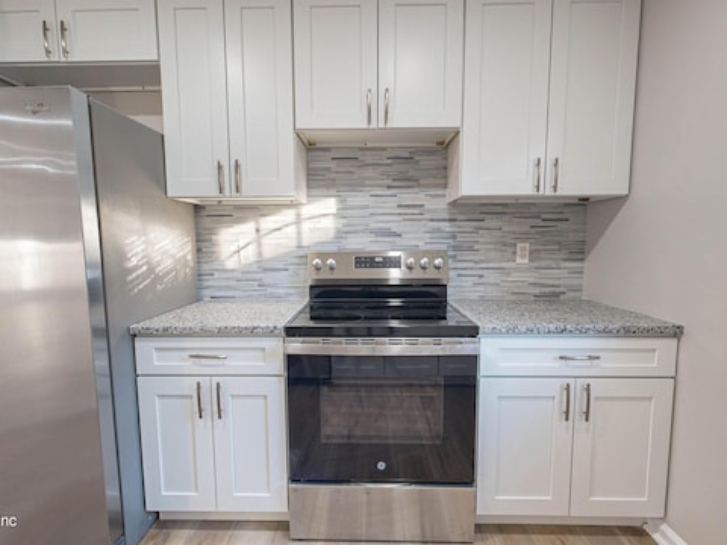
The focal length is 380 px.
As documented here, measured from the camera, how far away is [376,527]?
157 centimetres

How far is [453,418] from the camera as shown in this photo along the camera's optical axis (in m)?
1.52

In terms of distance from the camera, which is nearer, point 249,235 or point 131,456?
point 131,456

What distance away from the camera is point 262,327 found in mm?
1547

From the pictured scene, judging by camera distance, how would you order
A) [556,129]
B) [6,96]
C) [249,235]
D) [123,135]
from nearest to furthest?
[6,96] → [123,135] → [556,129] → [249,235]

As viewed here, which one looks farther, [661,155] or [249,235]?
[249,235]

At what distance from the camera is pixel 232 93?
5.66 ft

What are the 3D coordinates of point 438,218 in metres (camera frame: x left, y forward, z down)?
(-0.41, 2.13, -0.30)

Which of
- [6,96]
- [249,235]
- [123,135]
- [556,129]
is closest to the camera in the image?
[6,96]

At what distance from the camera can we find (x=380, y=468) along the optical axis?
1.56 metres

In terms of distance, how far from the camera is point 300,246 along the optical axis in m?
2.15

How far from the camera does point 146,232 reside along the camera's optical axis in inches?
64.2

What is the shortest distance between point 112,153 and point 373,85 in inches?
42.9

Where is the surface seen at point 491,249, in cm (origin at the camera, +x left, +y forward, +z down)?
(-71, 215, -13)

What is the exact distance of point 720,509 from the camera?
1.31 meters

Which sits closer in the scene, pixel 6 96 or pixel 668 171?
pixel 6 96

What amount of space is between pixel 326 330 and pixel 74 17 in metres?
1.76

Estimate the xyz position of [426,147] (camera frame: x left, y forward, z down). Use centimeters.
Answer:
(-34, 209, -68)

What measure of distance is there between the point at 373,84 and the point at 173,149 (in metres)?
0.96

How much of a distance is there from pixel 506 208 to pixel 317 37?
1284 mm

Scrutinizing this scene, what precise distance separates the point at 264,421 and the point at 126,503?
0.60 metres

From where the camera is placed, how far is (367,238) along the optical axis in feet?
7.00

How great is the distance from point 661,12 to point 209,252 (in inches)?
92.9
